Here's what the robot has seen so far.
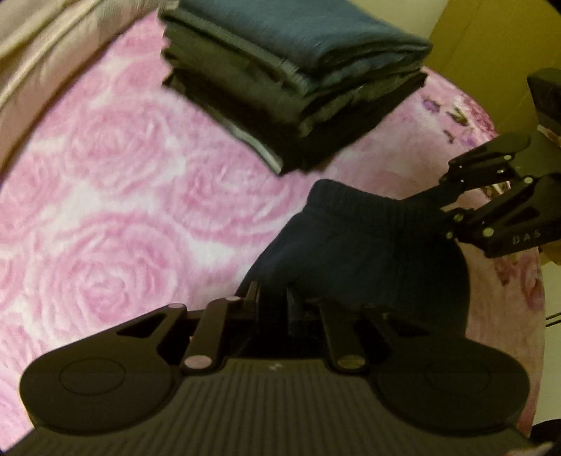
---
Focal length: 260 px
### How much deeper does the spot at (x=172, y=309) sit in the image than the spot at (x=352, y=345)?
2.1 cm.

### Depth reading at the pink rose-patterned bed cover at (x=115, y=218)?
16.6 cm.

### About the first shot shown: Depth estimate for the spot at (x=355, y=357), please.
6.3 cm.

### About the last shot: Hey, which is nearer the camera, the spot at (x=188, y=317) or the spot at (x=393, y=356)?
The spot at (x=393, y=356).

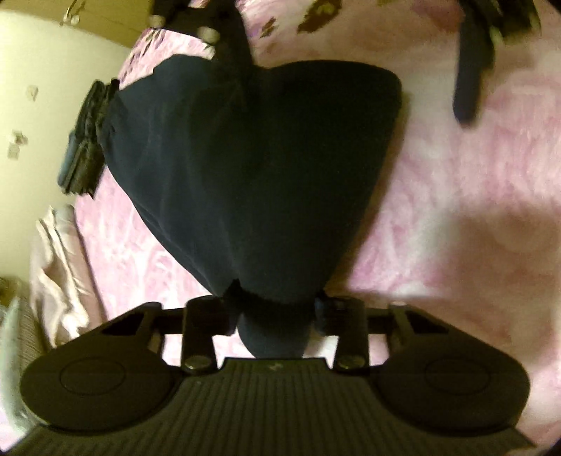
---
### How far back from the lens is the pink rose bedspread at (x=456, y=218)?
11.2 cm.

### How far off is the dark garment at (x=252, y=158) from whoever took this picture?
15.8 cm.

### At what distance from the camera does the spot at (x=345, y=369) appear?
6.0 cm.

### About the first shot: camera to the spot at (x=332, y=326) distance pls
8.1 cm.

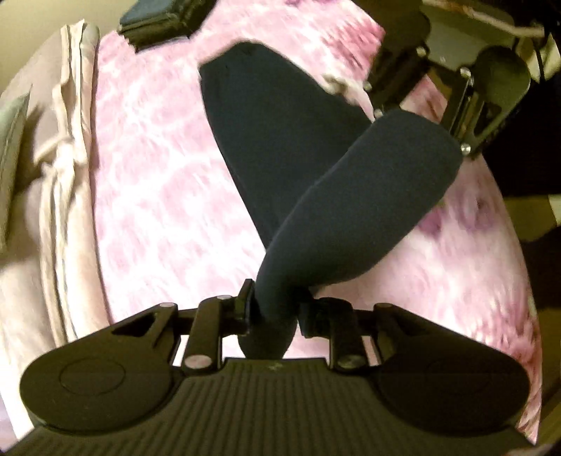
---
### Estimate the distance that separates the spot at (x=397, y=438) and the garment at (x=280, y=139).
40.9 cm.

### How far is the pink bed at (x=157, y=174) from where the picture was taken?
44.8 cm.

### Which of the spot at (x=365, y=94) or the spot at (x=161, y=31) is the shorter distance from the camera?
The spot at (x=365, y=94).

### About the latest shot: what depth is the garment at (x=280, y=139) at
39.8 cm.

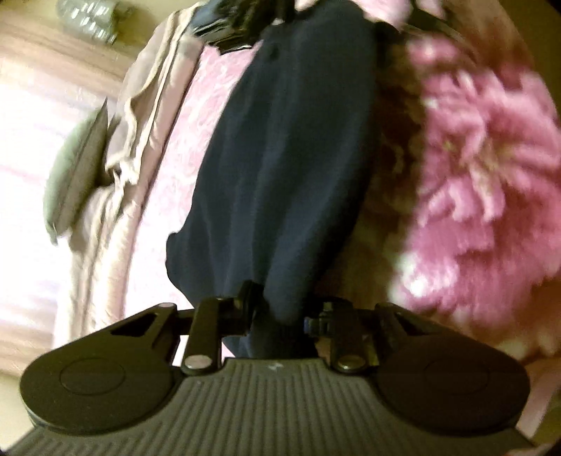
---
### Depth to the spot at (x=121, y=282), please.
53.4 cm.

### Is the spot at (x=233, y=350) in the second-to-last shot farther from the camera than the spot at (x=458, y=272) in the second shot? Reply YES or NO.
YES.

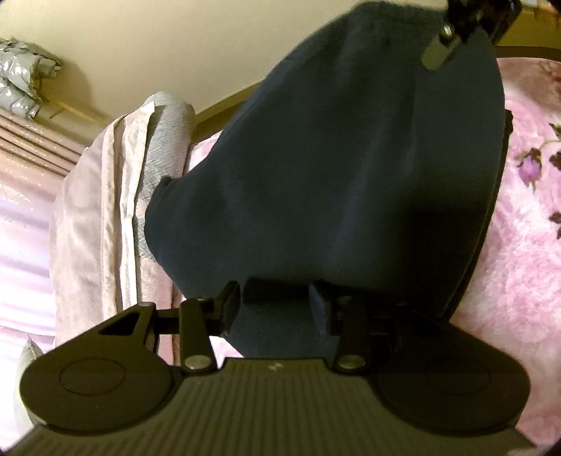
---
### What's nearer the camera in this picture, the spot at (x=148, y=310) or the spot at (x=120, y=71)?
The spot at (x=148, y=310).

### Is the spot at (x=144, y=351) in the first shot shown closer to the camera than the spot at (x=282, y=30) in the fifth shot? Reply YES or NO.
YES.

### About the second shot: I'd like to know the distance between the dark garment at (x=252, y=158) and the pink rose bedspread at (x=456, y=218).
12.4 cm.

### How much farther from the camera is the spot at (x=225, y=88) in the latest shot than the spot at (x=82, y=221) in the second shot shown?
40.2 cm.

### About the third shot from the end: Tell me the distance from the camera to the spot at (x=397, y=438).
3.7 cm.

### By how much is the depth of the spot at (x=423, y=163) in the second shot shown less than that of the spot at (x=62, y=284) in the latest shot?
20.1 cm.

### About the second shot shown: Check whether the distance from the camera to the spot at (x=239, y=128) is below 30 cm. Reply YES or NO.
YES.

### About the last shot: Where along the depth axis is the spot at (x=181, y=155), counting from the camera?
45.3 cm.

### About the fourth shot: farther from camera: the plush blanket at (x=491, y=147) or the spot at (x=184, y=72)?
The spot at (x=184, y=72).

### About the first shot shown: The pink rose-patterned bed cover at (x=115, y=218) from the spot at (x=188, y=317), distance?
12.8 cm.

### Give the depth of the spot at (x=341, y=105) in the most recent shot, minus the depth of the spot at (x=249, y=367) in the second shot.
9.3 cm.

